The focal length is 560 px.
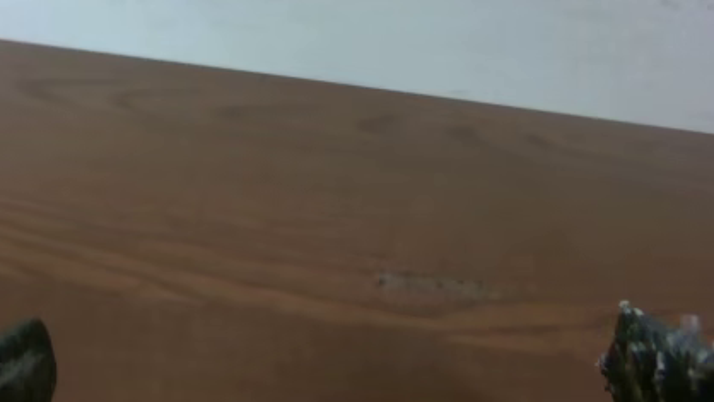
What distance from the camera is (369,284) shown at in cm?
35.7

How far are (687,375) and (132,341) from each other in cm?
27.7

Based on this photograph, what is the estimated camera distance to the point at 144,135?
1.518ft

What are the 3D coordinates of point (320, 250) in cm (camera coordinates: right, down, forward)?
(-2.5, 3.3, 37.6)

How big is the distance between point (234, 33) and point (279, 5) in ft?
0.19

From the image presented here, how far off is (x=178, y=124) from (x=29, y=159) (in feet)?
0.41

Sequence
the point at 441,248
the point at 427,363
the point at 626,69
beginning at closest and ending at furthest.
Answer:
the point at 427,363, the point at 441,248, the point at 626,69

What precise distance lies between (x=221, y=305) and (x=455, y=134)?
30.8 centimetres

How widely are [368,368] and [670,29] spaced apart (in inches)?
18.73

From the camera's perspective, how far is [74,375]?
0.889 ft

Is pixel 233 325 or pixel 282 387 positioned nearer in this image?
pixel 282 387

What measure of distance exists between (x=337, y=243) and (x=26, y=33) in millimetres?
463

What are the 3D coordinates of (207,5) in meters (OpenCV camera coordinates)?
(-0.157, -0.204, 0.562)

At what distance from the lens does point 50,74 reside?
0.54 m

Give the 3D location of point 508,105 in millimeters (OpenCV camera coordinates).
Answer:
(163, -104, 609)

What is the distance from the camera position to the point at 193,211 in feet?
1.28

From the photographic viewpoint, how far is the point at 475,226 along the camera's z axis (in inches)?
16.71

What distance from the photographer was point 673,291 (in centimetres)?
39.5

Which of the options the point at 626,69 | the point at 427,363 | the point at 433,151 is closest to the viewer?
the point at 427,363

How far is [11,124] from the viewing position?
45.1 centimetres

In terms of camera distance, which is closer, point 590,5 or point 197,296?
point 197,296

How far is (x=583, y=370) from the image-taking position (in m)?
0.33
